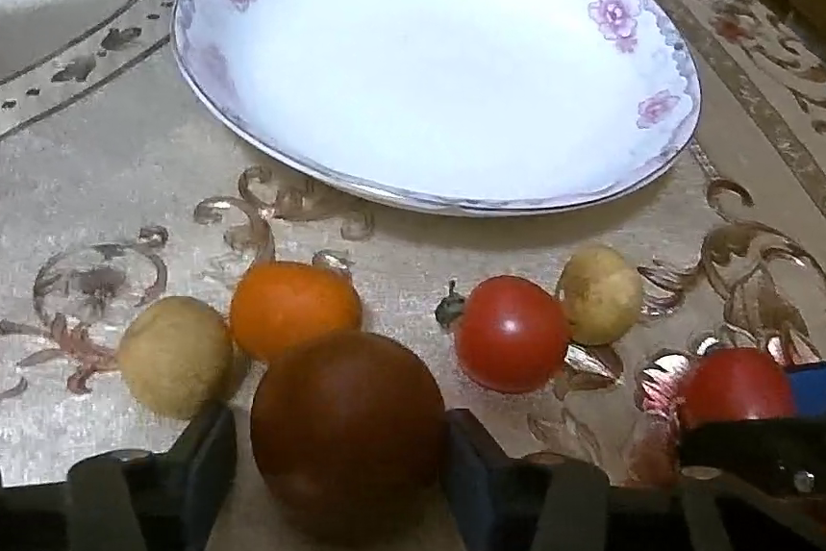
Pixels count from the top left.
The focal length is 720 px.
Prompt: Please report the distance between the lens and the white flowered plate near x=413, y=55. I need it in mm. Digits only.
Response: 258

Prompt: Give me the range from the camera to the red cherry tomato near x=513, y=333. I need it in mm. Digits only.
Response: 167

Prompt: Tell me the width of the yellow-green fruit near x=177, y=350 in the real world. I need it in mm. Digits only.
Response: 28

